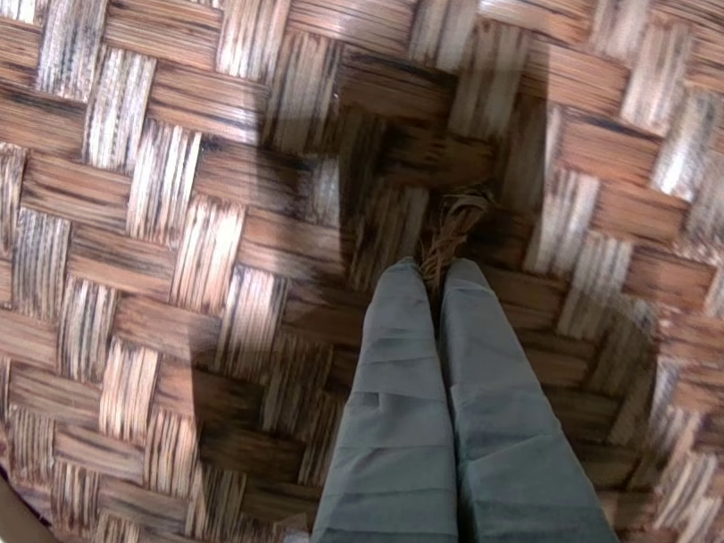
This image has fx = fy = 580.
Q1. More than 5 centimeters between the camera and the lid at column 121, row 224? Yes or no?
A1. yes

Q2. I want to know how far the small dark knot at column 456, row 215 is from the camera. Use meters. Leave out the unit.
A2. 0.130

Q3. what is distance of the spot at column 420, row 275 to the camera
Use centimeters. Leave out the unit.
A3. 12.7

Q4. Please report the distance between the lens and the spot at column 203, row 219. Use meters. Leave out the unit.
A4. 0.131

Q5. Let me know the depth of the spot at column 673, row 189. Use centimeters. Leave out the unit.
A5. 13.3

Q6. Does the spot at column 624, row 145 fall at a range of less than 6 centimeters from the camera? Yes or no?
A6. no

